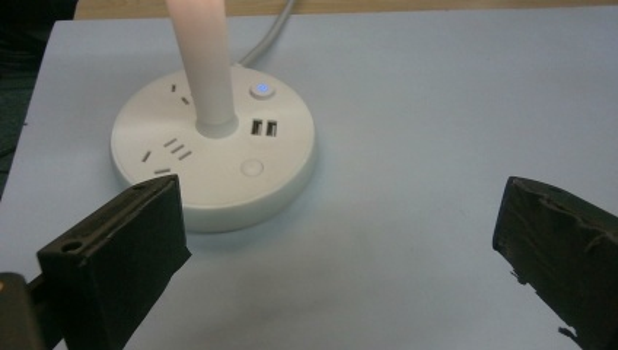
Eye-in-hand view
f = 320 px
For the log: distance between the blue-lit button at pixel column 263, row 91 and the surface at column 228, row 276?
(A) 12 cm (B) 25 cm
A
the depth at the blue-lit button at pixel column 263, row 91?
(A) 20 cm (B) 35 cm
A
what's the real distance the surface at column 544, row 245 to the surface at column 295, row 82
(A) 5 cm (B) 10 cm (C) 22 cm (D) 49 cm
C
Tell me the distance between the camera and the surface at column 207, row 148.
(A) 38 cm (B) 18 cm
B
